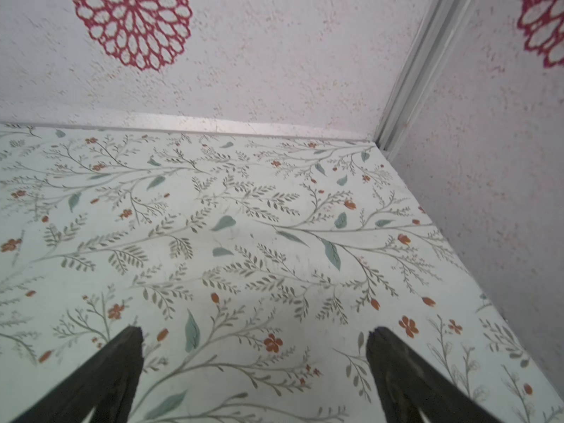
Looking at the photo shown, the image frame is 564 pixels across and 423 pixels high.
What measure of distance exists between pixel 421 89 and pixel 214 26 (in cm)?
35.6

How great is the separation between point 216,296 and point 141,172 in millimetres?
213

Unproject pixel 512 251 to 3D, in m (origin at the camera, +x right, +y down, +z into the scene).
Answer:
(0.259, 0.042, 0.300)

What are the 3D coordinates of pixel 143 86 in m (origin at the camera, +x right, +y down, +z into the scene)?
(-0.247, -0.208, 0.391)

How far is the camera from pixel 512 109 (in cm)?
30.1

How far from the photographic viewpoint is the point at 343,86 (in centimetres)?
44.4

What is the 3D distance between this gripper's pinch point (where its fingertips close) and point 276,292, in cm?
14.1

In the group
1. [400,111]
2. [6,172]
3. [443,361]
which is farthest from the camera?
[400,111]

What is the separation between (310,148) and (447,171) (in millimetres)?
207

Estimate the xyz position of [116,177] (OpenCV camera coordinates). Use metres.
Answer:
(-0.229, -0.045, 0.303)

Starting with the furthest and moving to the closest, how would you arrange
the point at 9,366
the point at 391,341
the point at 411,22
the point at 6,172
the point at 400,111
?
the point at 400,111 > the point at 411,22 > the point at 6,172 > the point at 9,366 > the point at 391,341

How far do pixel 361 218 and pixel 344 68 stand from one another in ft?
0.86

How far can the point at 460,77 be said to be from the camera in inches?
14.26

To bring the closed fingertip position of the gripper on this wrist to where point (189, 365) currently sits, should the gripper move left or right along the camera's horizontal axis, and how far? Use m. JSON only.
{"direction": "left", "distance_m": 0.062}

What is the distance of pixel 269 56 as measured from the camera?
1.289 feet

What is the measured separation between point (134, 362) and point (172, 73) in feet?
1.41

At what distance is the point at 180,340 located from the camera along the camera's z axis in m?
0.19

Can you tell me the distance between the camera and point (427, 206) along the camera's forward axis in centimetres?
42.0

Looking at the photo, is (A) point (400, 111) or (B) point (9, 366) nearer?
(B) point (9, 366)

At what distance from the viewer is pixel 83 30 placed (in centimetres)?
32.6

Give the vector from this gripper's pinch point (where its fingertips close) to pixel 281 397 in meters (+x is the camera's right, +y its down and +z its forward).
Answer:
(0.010, 0.081, 0.084)

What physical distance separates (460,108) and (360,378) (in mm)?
362

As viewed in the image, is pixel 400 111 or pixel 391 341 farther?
pixel 400 111

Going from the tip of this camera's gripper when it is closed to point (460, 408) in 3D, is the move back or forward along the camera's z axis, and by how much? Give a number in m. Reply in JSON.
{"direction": "back", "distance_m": 0.031}

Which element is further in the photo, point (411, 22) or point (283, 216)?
point (411, 22)

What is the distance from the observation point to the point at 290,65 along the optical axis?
0.41m

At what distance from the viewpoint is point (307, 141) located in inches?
17.31
